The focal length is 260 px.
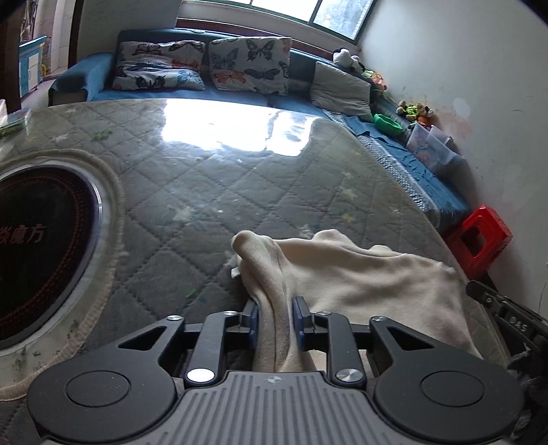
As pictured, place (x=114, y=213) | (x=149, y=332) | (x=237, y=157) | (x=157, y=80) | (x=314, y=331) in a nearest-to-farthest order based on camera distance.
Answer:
1. (x=149, y=332)
2. (x=314, y=331)
3. (x=114, y=213)
4. (x=237, y=157)
5. (x=157, y=80)

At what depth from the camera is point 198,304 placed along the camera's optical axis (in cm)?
18.4

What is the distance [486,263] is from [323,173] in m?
1.637

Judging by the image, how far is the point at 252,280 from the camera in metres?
0.174

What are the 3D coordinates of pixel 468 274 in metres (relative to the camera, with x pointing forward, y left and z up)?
(1.320, -1.263, -0.222)

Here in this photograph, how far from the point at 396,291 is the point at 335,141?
0.376 metres

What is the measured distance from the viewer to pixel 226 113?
43.8 centimetres

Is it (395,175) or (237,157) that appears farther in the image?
(395,175)

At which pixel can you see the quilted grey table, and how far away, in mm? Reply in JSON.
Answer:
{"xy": [206, 192], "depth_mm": 274}

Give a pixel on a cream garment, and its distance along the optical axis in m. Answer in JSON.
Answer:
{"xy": [360, 277], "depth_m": 0.221}

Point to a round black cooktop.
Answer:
[41, 253]

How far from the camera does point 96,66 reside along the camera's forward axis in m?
0.871

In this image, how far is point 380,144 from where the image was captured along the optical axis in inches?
61.85

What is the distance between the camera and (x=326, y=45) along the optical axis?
2.179m

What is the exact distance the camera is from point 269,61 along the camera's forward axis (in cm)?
153.1

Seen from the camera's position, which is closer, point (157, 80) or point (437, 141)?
point (157, 80)

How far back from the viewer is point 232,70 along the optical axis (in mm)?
1487

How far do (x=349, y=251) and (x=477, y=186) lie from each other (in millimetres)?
1963

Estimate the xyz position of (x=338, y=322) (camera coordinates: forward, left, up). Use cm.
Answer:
(9.7, -2.5, -3.3)

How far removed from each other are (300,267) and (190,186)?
157mm
